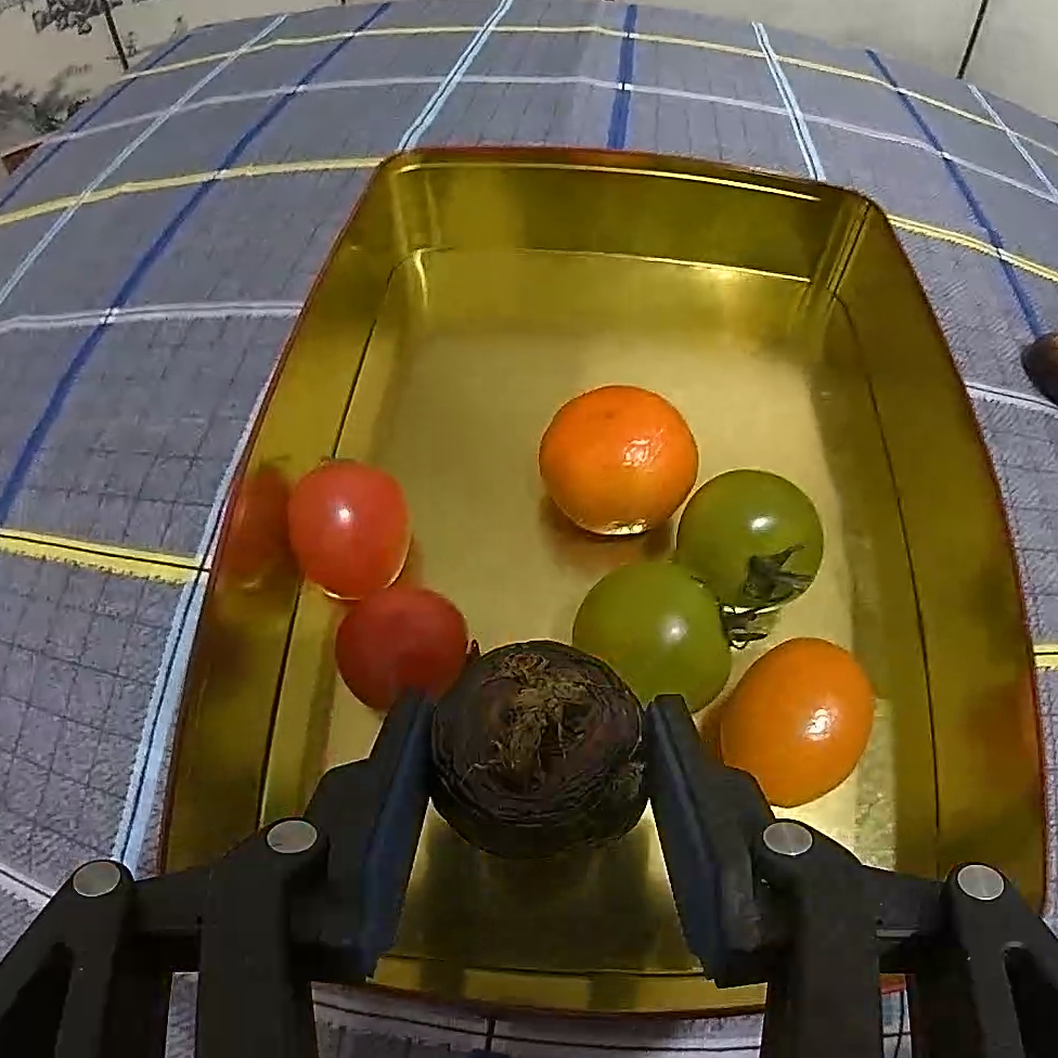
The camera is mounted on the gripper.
Is pulling the mandarin seen at [618, 457] to the right in the photo a way to move it away from the orange tomato seen at [797, 721]? No
Suppose the mandarin seen at [618, 457] was accidentally set down in the orange tomato seen at [797, 721]'s spot. To return it, should it go right or left in this view? Left
